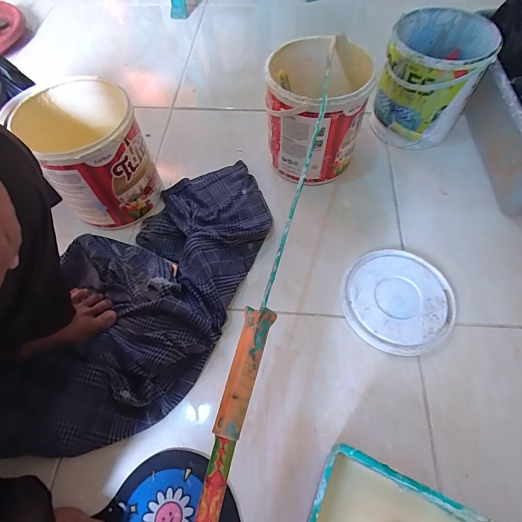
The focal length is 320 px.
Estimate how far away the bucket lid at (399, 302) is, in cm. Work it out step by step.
Edge pixels: (340, 302), (455, 302)
True size: about 18.8 cm
Size in pixels = 455 - 340 = 115 px
Depth = focal length * true size / size in pixels = 320 * 18.8 / 115 = 52.3 cm
